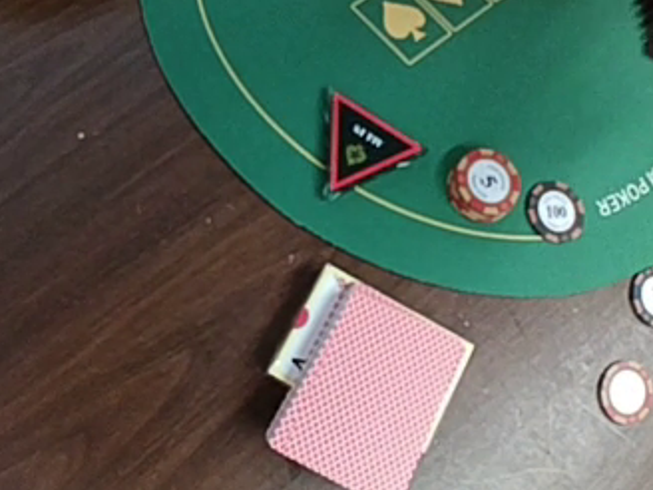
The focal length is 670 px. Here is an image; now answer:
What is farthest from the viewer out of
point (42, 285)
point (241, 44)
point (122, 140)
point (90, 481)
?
point (241, 44)

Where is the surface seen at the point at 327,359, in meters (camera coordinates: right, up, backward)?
(0.000, -0.055, -0.320)

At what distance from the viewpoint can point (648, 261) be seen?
40.4cm

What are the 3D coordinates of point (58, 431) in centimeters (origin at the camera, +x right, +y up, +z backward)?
(-13.9, -9.8, -32.3)

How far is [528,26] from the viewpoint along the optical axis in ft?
1.436

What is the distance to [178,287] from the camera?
35.3 centimetres

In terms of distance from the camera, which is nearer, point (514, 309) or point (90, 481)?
point (90, 481)

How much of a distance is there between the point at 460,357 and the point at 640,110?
0.784ft

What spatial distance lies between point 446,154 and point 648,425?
0.698 ft

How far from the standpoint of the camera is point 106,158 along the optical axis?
365 mm

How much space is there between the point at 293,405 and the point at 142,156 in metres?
0.164

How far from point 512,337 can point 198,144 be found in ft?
0.699

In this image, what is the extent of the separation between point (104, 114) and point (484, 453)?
11.45 inches

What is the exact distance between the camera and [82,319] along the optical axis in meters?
0.340

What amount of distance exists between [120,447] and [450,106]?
278 millimetres

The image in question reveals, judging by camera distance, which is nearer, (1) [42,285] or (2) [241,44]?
(1) [42,285]

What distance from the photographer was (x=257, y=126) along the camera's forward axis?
383 mm

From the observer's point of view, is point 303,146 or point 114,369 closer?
point 114,369

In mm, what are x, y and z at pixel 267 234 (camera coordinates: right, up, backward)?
(-32, 6, -369)

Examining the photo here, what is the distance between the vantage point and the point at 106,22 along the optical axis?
1.269 ft

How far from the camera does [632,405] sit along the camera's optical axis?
1.236ft

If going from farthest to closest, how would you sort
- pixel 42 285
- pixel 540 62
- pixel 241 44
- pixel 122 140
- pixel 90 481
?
pixel 540 62, pixel 241 44, pixel 122 140, pixel 42 285, pixel 90 481

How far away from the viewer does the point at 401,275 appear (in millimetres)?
374
